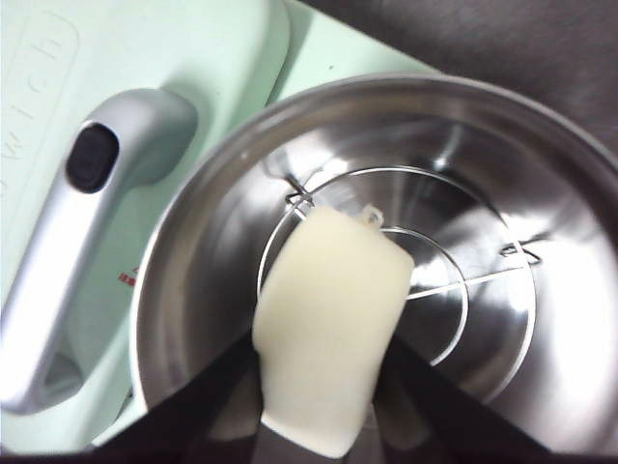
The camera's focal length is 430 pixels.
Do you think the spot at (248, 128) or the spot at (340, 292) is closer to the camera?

The spot at (340, 292).

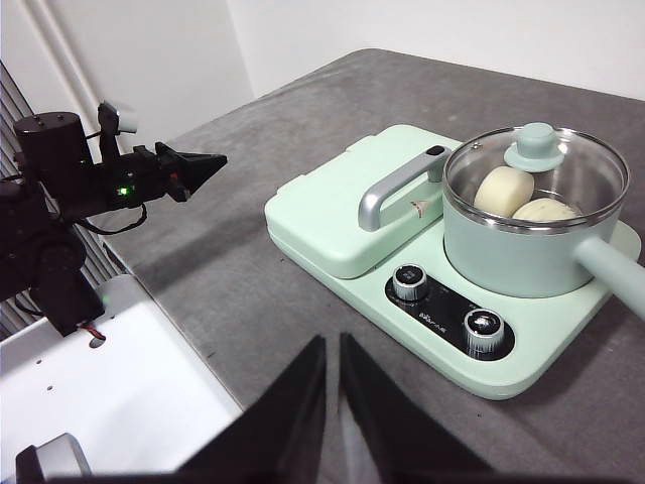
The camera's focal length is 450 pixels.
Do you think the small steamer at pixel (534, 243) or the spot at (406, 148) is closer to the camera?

The small steamer at pixel (534, 243).

